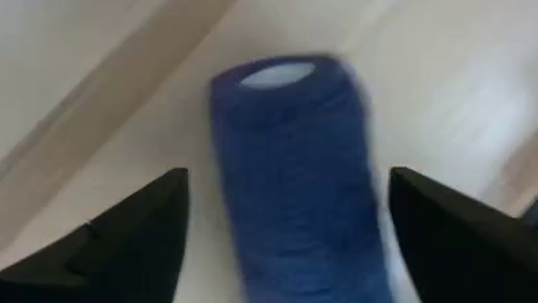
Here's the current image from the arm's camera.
Operator: What left/right and up/down correction puts the dark blue cylinder seen at <292, 192> dead ahead of the jaws?
Robot: Jog 0.1 centimeters to the left and 0.0 centimeters down.
